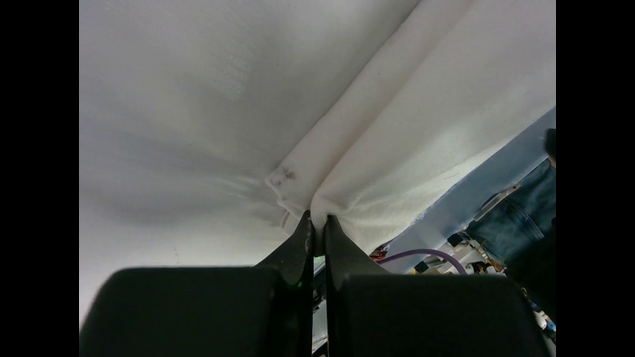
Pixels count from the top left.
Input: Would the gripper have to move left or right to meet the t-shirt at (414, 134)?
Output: right
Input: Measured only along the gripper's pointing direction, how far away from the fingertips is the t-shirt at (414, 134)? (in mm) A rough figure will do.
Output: around 16 mm
